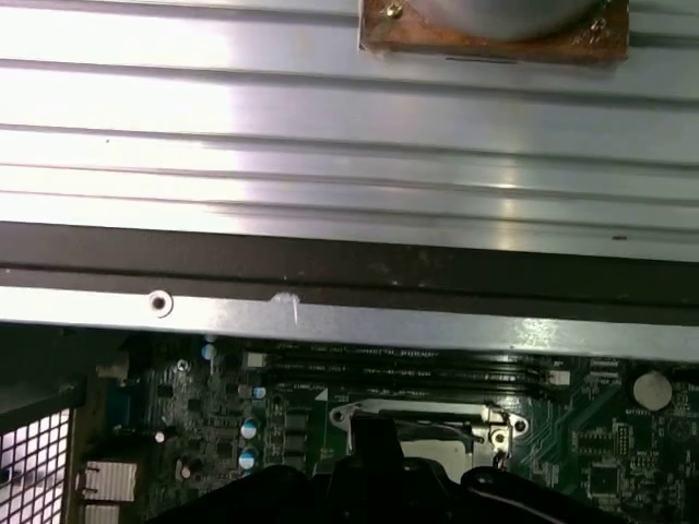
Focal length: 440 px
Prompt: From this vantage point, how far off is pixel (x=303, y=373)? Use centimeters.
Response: ~22.4 cm

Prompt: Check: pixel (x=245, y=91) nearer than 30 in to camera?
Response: yes

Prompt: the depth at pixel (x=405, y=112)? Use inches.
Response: ~10.2 in

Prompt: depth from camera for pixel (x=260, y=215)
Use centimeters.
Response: ~25.6 cm

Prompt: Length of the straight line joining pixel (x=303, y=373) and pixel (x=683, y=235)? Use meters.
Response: ~0.241 m

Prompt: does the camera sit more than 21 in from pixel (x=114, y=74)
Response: no

